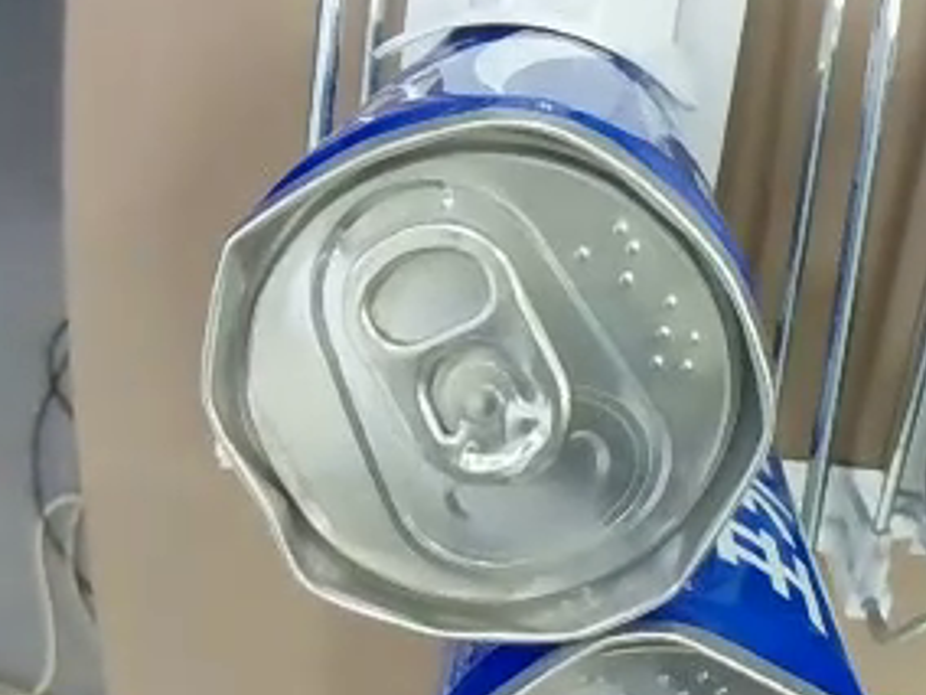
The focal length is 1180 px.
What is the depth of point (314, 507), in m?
0.107
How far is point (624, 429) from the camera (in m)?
0.105
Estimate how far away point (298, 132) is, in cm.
22.9
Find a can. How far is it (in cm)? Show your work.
Position in the image: (487, 383)
Opposite edges: (346, 131), (659, 601)
Size in pixels = sqrt((659 - 346)^2 + (601 - 131)^2) = 565 px
Actual size: about 5.1 cm
Depth = focal length * actual size / size in pixels = 1180 * 5.1 / 565 = 10.7 cm
